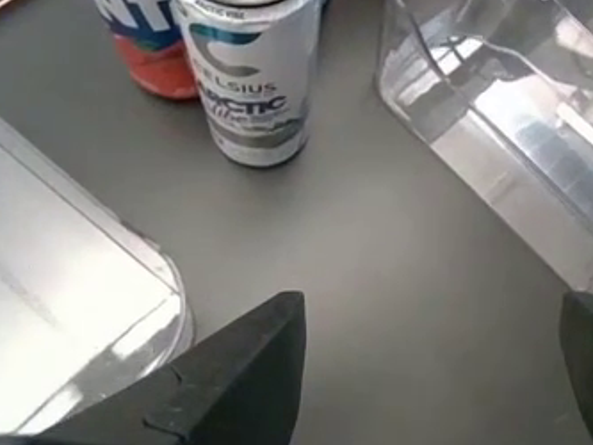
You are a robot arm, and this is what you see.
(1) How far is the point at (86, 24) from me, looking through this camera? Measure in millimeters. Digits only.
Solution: 371
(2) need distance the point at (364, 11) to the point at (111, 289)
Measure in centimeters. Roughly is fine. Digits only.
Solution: 23
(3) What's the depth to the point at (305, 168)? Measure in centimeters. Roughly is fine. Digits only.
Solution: 35
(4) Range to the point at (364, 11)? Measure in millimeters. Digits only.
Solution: 378
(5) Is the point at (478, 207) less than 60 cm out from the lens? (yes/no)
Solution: Yes.
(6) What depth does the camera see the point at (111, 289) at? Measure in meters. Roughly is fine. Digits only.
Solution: 0.33
